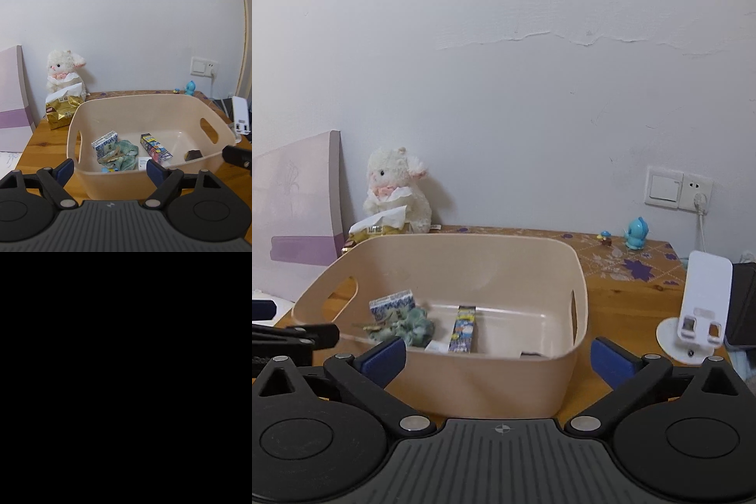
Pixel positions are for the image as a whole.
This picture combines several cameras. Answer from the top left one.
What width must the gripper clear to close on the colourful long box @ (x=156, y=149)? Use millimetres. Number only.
35
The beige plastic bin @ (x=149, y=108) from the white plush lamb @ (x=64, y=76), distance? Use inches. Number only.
12.7
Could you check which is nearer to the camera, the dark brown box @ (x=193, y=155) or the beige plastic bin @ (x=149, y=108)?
dark brown box
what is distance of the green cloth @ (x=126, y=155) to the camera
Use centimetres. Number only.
28.7
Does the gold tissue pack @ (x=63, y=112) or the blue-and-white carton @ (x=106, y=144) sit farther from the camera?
gold tissue pack
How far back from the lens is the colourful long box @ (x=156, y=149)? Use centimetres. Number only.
28.6
